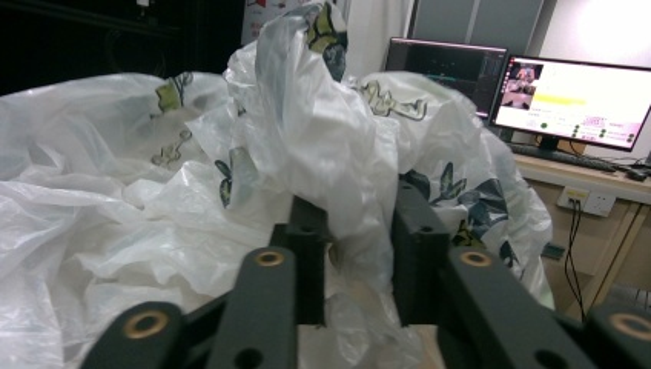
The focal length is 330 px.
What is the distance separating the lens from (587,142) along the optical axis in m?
1.535

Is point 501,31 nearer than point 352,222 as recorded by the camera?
No

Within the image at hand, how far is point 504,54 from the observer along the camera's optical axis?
1.620 metres

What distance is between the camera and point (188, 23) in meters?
1.388

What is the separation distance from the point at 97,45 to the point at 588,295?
2158 millimetres

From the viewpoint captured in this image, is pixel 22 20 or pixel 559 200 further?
pixel 559 200

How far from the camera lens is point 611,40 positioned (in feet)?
7.077

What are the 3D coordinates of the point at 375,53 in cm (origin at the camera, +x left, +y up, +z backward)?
(-24.9, 64.5, -163.9)

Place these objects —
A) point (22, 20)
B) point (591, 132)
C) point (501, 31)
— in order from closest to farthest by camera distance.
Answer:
point (22, 20), point (591, 132), point (501, 31)

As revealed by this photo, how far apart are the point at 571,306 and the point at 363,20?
1565mm

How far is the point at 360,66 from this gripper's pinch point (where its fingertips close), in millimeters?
1534

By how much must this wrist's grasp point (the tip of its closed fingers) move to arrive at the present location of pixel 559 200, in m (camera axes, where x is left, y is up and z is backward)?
(-0.930, -0.059, -1.212)

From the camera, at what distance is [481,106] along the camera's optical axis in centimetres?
171.1

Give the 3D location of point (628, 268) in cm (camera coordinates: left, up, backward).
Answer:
(-120.2, -33.2, -131.1)

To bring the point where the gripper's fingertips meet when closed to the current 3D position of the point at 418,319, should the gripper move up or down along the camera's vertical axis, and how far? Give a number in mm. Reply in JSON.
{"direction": "down", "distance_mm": 25}

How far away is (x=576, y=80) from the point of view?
1499mm

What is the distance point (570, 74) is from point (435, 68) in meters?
0.601

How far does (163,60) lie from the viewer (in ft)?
4.687

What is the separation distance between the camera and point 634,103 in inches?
55.95

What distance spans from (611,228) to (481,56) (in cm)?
95.5

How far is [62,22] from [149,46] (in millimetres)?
319

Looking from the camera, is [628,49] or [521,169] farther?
[628,49]

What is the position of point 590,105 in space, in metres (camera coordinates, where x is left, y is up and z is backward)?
(-1.200, 0.356, -1.495)

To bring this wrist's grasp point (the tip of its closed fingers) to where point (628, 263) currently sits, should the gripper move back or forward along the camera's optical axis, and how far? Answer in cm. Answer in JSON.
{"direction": "forward", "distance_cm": 119.4}

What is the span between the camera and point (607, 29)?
2.150 meters

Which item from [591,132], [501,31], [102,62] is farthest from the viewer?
[501,31]

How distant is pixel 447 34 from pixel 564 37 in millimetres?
902
